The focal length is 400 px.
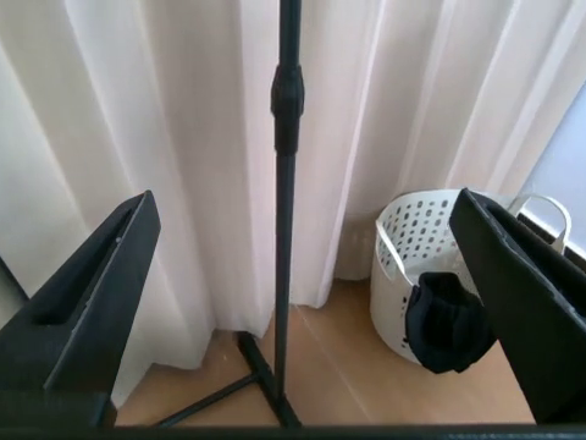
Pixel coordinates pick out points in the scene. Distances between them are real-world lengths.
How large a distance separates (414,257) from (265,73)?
828 mm

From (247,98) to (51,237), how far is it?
36.4 centimetres

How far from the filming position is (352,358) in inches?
43.08

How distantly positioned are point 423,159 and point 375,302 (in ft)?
1.277

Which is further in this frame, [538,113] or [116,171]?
[538,113]

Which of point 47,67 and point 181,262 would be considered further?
point 181,262

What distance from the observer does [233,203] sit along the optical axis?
0.738 m

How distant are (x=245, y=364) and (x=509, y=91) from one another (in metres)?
0.945

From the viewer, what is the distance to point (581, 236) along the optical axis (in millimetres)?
1257

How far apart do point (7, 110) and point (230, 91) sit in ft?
0.931

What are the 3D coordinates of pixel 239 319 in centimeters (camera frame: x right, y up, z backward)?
(-14.1, -26.0, -104.6)

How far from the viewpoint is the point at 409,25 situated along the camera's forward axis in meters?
0.701

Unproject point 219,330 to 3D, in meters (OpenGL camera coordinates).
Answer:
(-0.210, -0.311, -1.124)

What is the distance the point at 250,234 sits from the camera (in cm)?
78.5

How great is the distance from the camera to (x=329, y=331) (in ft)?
3.786

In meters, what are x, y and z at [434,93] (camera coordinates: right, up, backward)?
(0.301, 0.272, -0.868)

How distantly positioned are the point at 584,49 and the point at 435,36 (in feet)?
1.781

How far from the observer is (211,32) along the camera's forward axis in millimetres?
524

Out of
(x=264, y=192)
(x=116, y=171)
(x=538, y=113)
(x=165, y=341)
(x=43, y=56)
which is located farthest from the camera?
(x=538, y=113)

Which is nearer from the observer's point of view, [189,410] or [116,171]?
[116,171]

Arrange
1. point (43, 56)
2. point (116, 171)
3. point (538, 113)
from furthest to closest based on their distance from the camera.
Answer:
1. point (538, 113)
2. point (116, 171)
3. point (43, 56)

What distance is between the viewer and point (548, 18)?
33.35 inches

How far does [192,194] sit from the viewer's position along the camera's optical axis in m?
0.746
